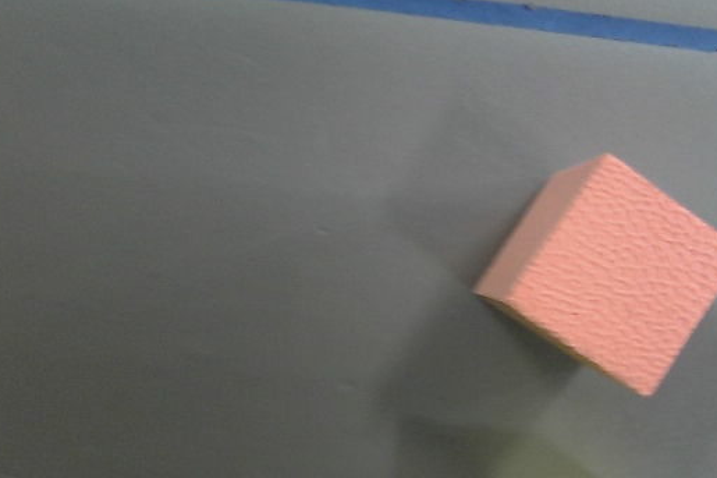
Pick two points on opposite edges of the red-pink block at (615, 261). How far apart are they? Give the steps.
True span ≈ 6.3 cm
Edge pixels: (560, 346), (662, 191)
Apparent span = sqrt((662 - 560)^2 + (346 - 191)^2) = 186 px
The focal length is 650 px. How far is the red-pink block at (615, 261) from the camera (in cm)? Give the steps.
Distance = focal length * true span / apparent span = 650 * 6.3 / 186 = 22.0 cm
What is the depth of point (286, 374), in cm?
27.1
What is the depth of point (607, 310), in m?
0.219
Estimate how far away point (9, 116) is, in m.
0.256
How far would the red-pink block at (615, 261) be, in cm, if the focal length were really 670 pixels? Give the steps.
Distance = focal length * true span / apparent span = 670 * 6.3 / 186 = 22.7 cm
